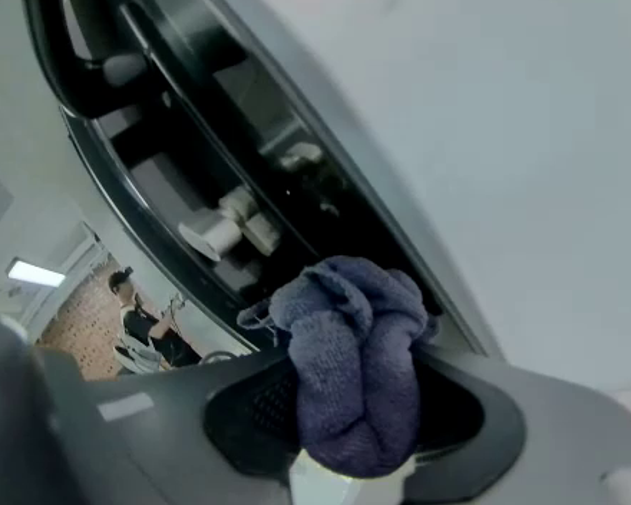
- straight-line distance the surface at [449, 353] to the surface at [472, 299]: 1.7 in
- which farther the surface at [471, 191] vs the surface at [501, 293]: the surface at [501, 293]
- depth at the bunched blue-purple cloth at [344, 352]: 3.1 in
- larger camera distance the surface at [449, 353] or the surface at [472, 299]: the surface at [472, 299]
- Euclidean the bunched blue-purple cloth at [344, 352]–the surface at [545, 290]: 3.9 in
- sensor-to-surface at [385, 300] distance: 3.5 in
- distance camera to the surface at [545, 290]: 2.7 in
